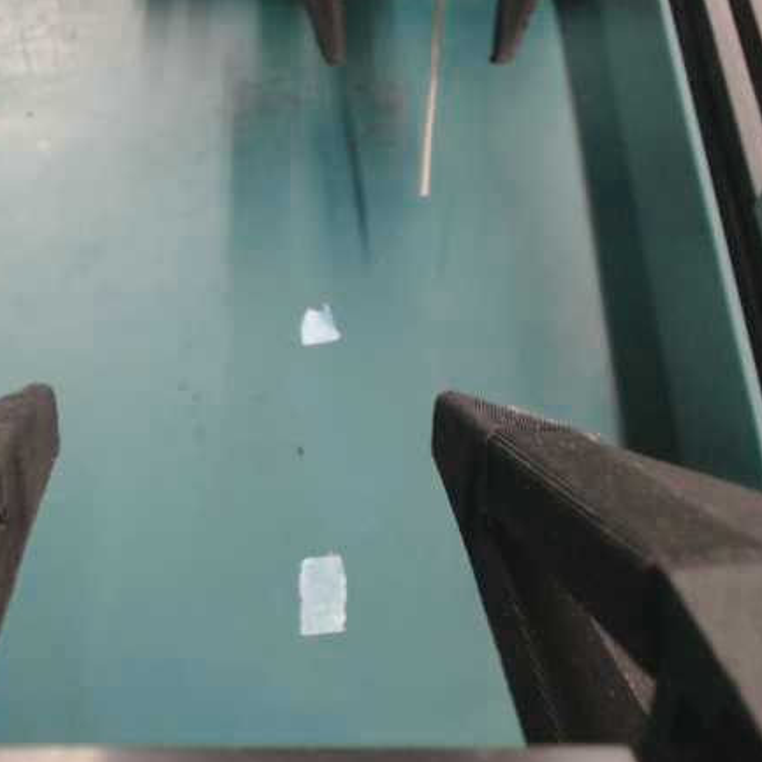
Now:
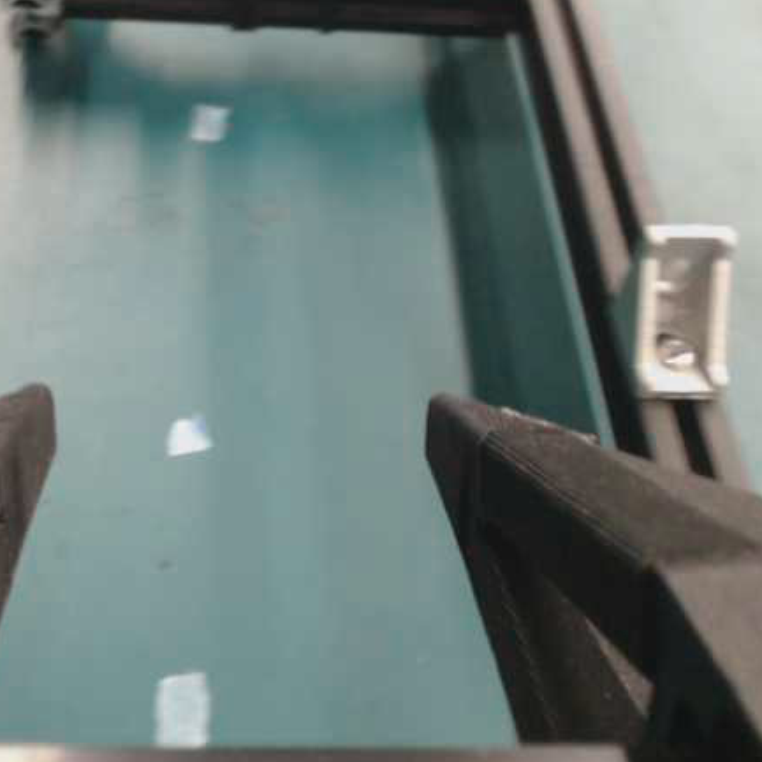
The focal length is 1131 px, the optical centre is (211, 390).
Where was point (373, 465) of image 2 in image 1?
[500, 361]
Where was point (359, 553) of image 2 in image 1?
hidden
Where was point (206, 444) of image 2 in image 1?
[333, 336]
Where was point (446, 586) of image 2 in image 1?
hidden
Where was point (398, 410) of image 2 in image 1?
[524, 306]
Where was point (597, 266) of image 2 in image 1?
[738, 164]
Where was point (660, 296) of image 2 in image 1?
out of view
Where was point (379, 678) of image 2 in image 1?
hidden
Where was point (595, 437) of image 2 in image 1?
[724, 336]
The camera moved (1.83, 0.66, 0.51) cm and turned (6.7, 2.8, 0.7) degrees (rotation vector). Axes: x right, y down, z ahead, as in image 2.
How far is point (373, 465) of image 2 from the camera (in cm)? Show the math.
In image 1: (500, 361)
Lens distortion: small
Corrected for the turn = (500, 361) rotated by (-6.7, -2.8, -0.7) degrees = (443, 490)
Disparity in x = 443 - 373 = 70 px
Pixels from centre = 443 - 211 = 232 px
Depth = (focal length · move right - pixels from centre · move ahead) / disparity = (1131 · 1.83 - 232 · 0.51) / 70 = (2069.73 - 118.32) / 70 = 1951.41 / 70 = 27.9 cm
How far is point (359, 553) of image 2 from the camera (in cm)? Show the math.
In image 1: hidden, so can't triangulate
Depth ≈ 26.6 cm
